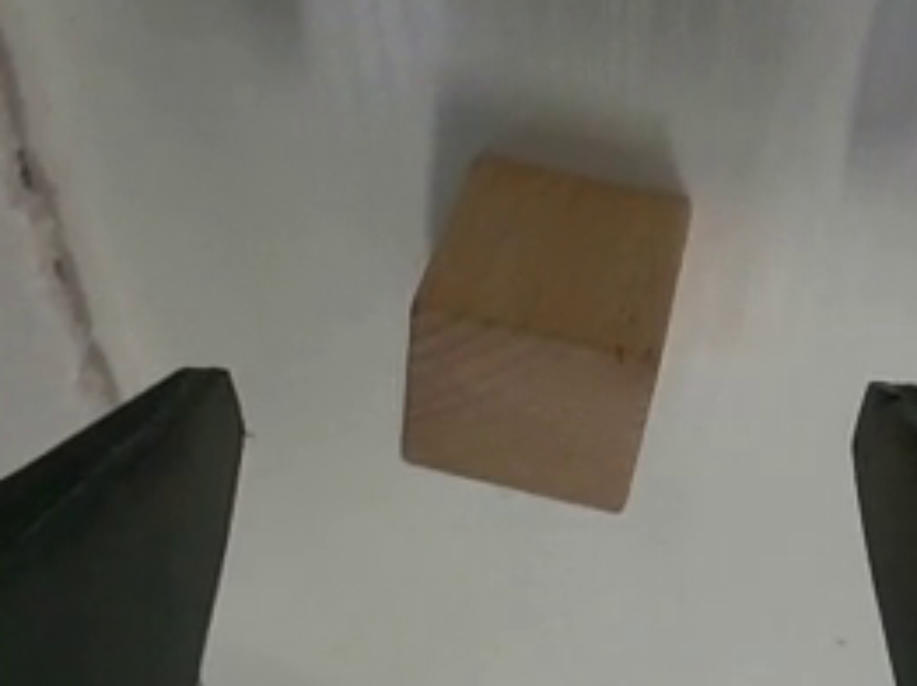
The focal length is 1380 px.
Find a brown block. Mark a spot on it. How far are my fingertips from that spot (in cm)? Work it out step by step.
Where the fingertips would meet: pixel (535, 413), depth ~ 14.9 cm
Brown block: pixel (547, 292), depth ~ 16.2 cm
Forward = object depth - fingertip depth = 16.2 - 14.9 = 1.3 cm
Right of the fingertips ~ 0.1 cm
Down from the fingertips ~ -1.2 cm
Straight-line distance = sqrt(forward**2 + right**2 + down**2) = sqrt(1.3**2 + 0.1**2 + (-1.2)**2) = 1.8 cm
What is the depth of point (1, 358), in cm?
21.7
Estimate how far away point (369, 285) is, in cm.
19.9
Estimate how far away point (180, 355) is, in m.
0.218
